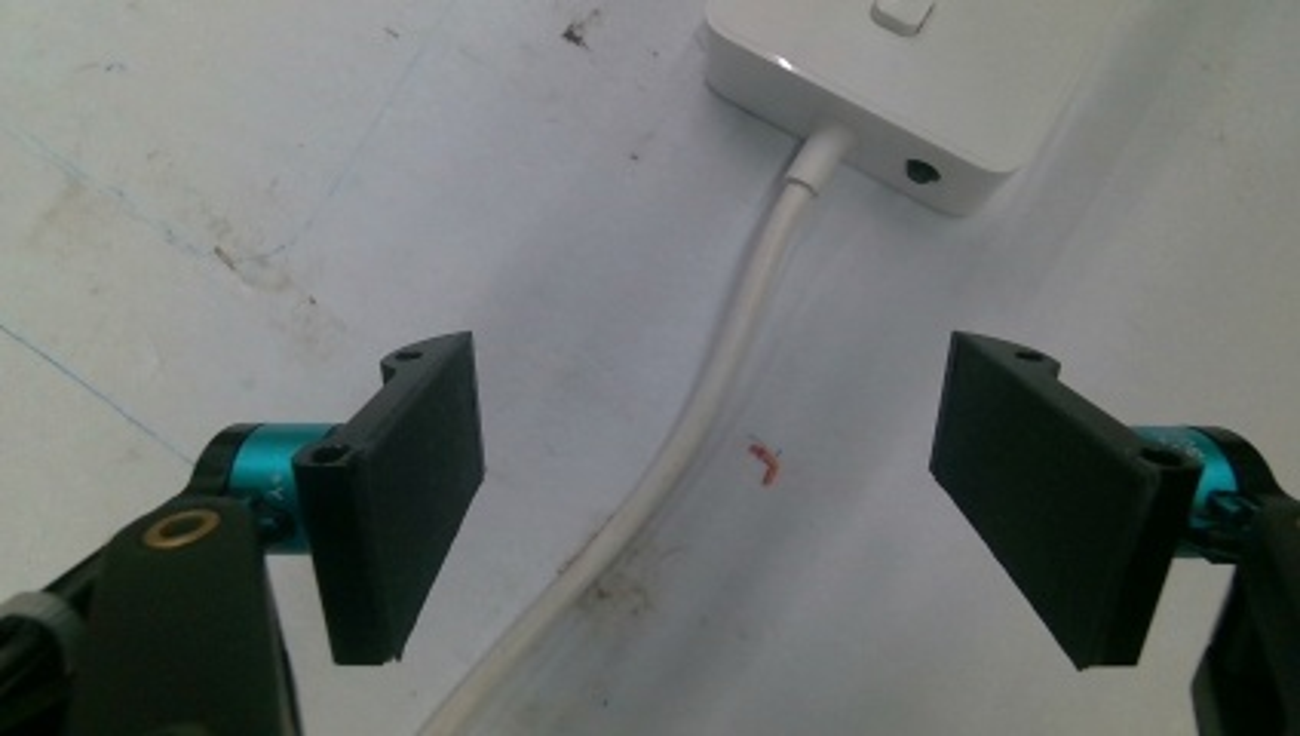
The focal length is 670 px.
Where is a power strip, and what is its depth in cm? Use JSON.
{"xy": [945, 75], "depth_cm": 15.3}
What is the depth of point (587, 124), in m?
0.194
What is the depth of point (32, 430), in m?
0.205
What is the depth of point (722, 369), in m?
0.179
